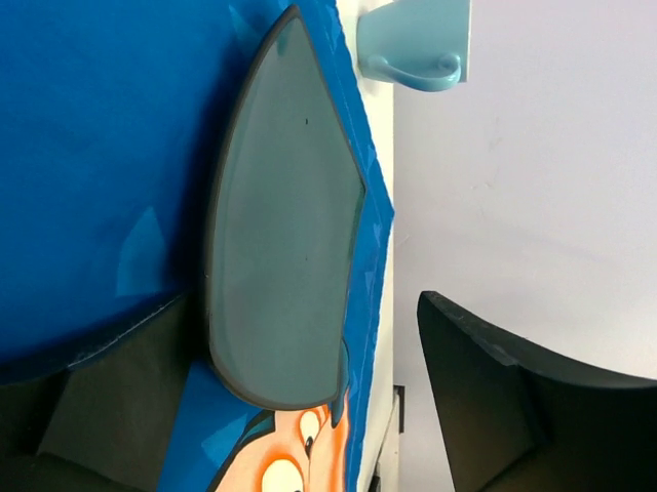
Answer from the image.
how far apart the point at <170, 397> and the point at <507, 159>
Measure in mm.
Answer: 620
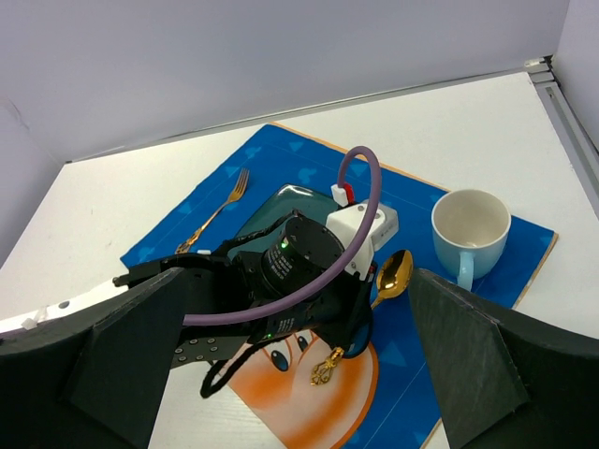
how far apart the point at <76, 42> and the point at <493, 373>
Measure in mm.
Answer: 900
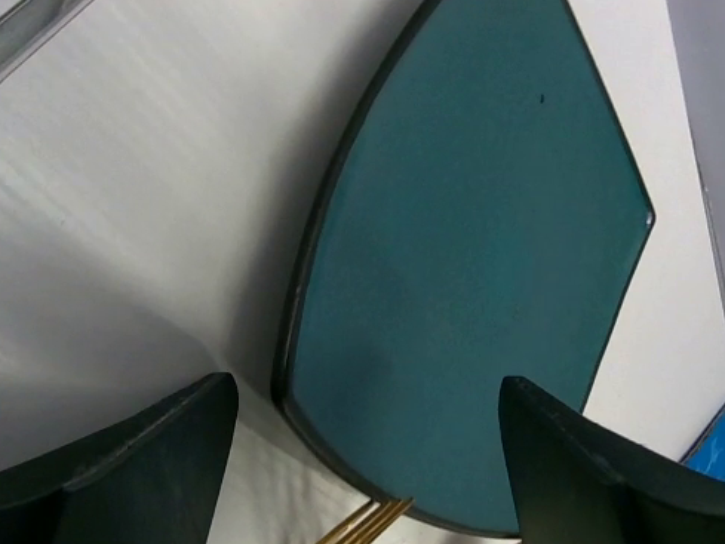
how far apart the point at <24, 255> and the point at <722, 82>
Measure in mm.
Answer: 424
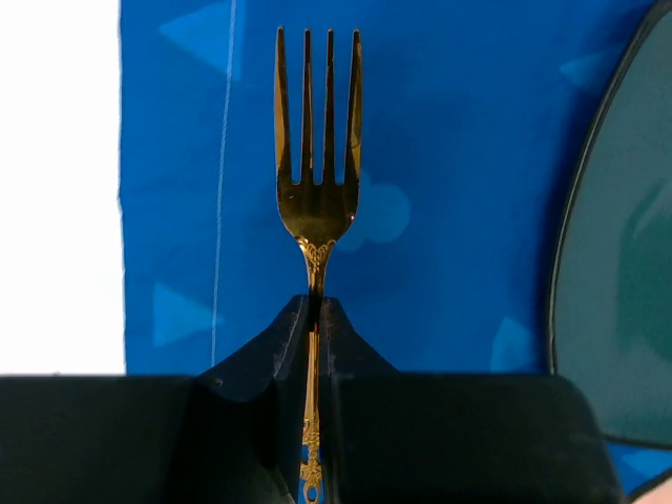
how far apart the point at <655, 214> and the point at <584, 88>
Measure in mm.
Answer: 57
